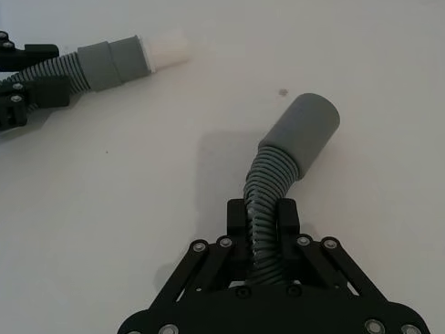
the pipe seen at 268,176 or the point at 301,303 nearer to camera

the point at 301,303

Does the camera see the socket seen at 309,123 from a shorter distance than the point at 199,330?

no

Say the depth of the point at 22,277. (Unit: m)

0.163 metres

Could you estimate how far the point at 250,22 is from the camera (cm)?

23.3 centimetres

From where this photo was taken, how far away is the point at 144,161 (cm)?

18.6 centimetres

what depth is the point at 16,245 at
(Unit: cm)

17.1 centimetres

